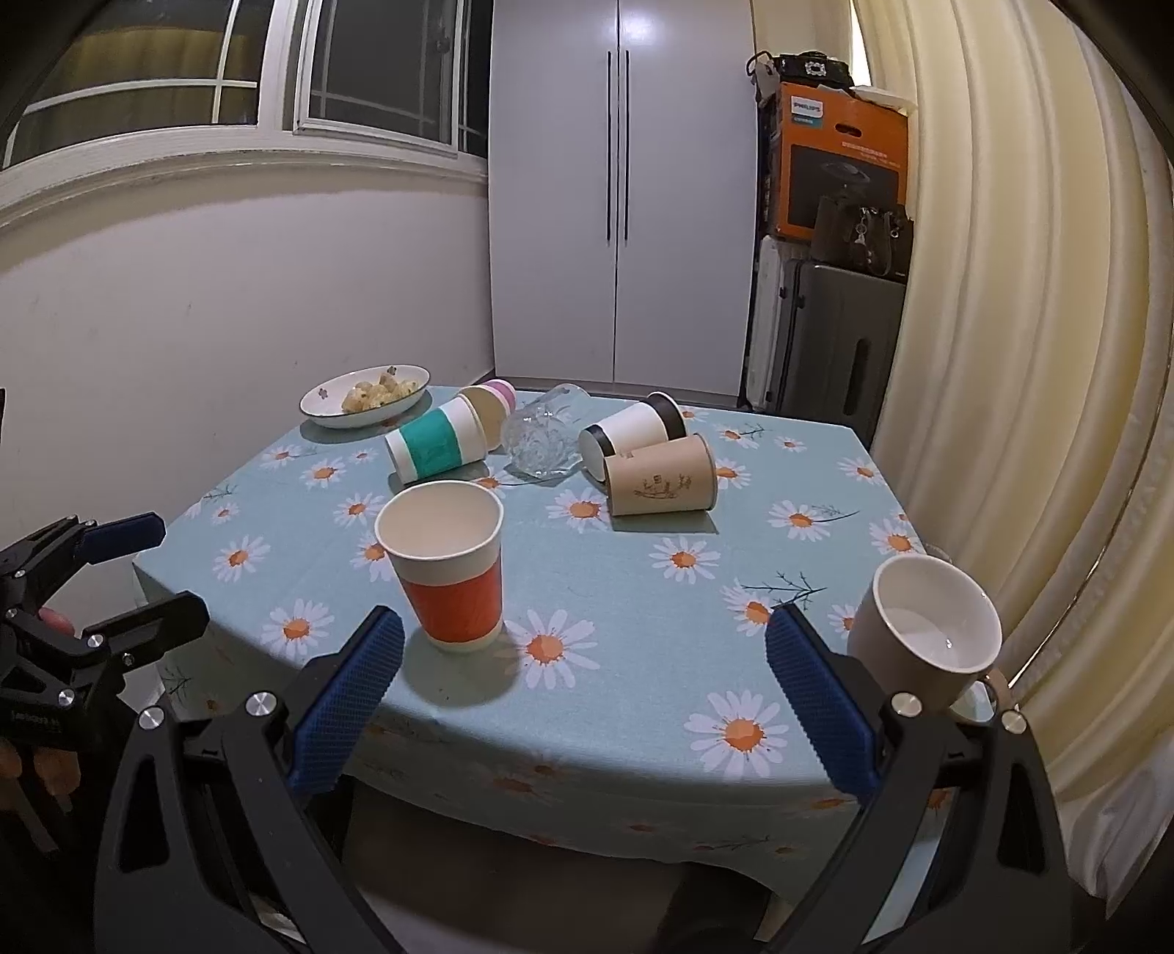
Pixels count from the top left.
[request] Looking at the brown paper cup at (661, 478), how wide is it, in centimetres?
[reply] Roughly 5.7 cm.
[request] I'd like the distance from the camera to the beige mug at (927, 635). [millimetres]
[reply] It's about 233 mm away.
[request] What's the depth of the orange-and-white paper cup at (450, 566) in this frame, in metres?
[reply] Approximately 0.217 m.
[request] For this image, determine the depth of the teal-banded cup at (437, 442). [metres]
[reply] It's roughly 0.420 m from the lens.
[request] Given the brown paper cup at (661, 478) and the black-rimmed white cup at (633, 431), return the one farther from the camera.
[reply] I'd go with the black-rimmed white cup.
